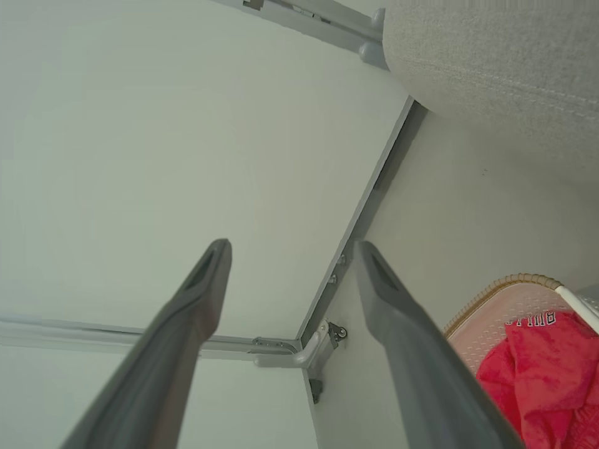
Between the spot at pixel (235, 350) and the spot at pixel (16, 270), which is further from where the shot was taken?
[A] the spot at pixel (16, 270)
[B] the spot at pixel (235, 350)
B
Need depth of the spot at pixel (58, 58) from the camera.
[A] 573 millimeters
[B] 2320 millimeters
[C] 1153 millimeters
A
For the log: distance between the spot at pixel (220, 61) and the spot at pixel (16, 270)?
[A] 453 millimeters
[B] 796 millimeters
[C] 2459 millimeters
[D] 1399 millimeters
B
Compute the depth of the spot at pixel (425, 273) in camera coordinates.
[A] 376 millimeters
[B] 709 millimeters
B
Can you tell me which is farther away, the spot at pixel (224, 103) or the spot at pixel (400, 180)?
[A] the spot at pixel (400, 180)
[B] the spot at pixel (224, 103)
A
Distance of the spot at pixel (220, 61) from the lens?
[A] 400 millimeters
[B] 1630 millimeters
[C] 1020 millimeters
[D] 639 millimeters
D
